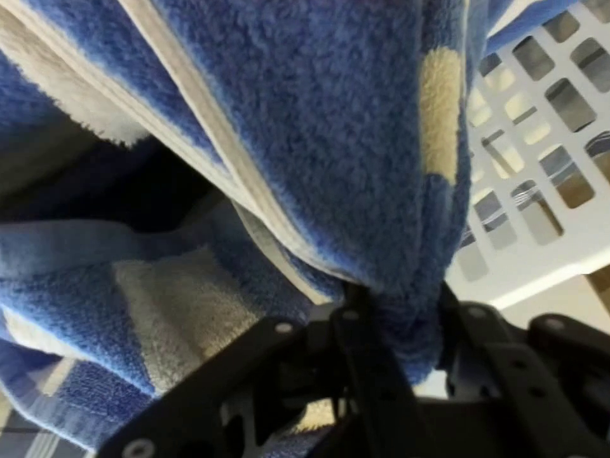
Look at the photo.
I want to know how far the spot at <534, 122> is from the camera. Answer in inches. 16.7 inches
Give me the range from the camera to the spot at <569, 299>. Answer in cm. 111.7 centimetres
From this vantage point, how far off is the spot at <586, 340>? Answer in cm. 11.2 centimetres
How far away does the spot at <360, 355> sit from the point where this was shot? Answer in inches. 4.0 inches
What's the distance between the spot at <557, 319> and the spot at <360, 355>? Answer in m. 0.058 metres
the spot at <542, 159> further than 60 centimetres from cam no
